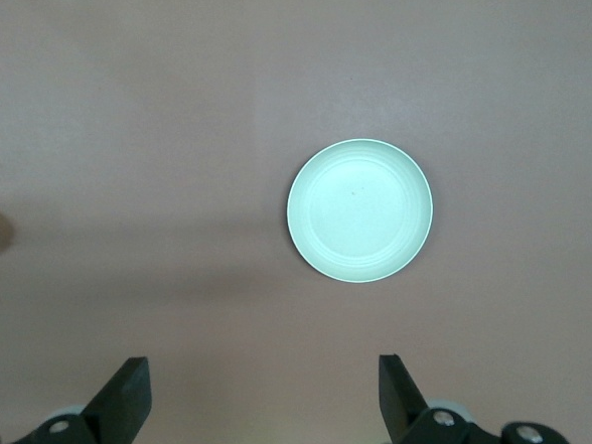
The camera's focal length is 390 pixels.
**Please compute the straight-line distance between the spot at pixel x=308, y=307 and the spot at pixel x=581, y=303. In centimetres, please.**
Approximately 44.7 centimetres.

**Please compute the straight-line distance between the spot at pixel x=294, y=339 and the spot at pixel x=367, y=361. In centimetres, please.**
Approximately 13.0 centimetres.

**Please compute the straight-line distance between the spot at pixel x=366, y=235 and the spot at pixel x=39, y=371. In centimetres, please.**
Approximately 61.5 centimetres.

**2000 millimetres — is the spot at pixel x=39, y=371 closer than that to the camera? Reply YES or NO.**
YES

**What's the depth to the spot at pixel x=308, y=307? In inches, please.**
Its depth is about 25.5 inches.

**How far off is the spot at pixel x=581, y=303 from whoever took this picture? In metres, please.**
0.639 metres, roughly.

